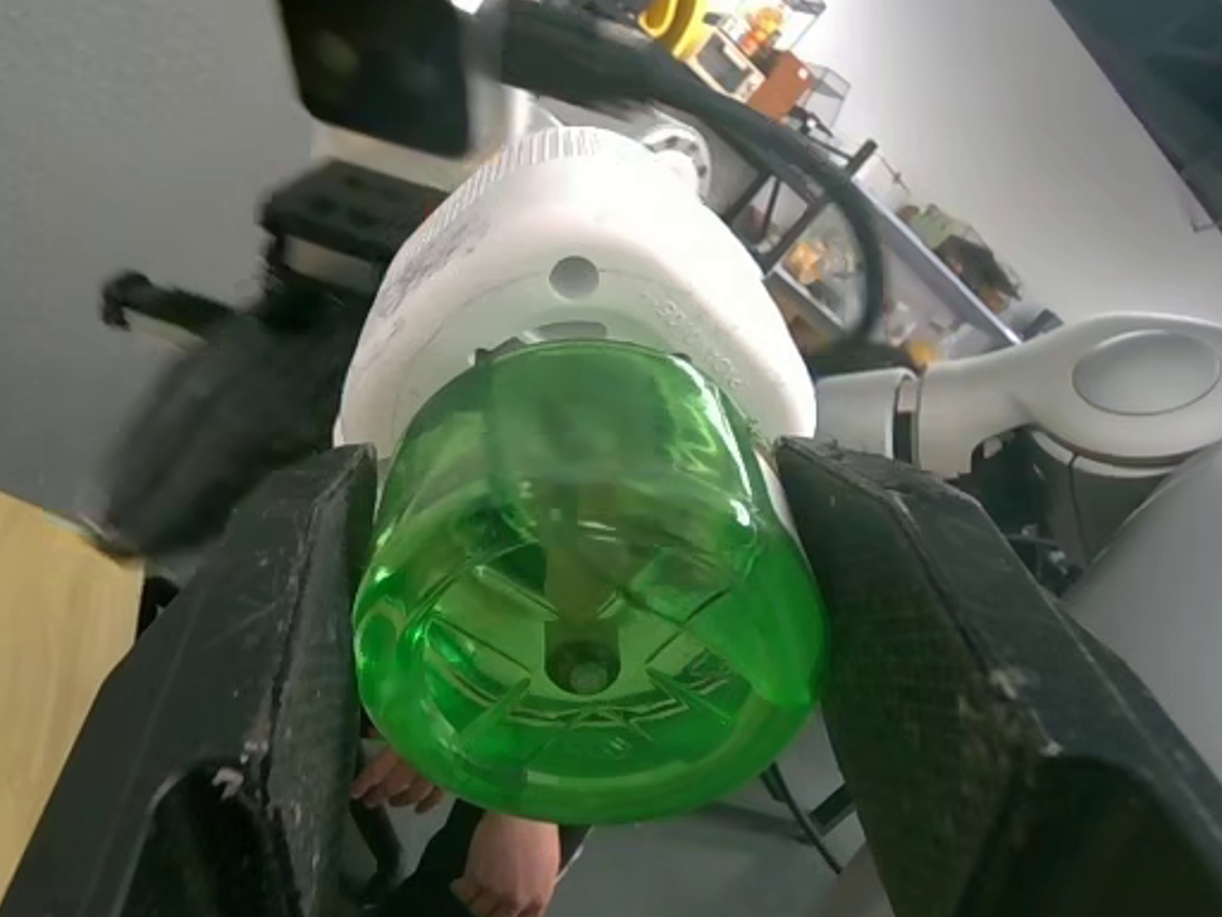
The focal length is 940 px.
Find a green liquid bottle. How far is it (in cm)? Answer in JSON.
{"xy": [574, 586], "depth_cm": 8.2}
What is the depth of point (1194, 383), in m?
0.280
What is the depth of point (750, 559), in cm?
7.9
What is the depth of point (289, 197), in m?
0.193
